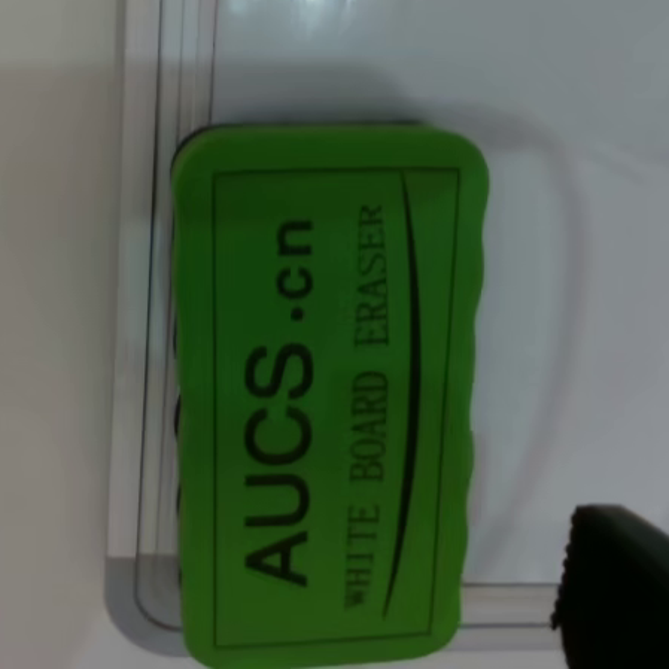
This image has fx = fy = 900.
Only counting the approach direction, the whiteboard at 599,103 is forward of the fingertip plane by 8 centimetres.
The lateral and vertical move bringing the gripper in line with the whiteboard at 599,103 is 6 centimetres right and 4 centimetres up.
